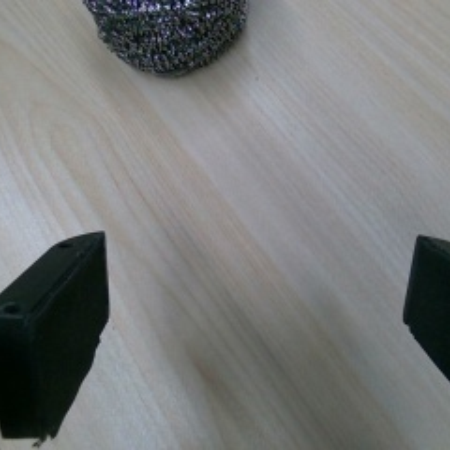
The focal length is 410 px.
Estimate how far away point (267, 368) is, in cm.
13.0
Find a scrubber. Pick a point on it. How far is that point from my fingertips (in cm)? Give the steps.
Where the fingertips would meet: pixel (249, 248), depth: about 11.2 cm
Scrubber: pixel (167, 29), depth: about 13.0 cm
Forward = object depth - fingertip depth = 13.0 - 11.2 = 1.8 cm
Right of the fingertips: about -2.4 cm
Down from the fingertips: about -6.9 cm
Straight-line distance = sqrt(forward^2 + right^2 + down^2) = sqrt(1.8^2 + (-2.4)^2 + (-6.9)^2) = 7.5 cm
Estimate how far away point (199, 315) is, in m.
0.136
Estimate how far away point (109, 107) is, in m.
0.157
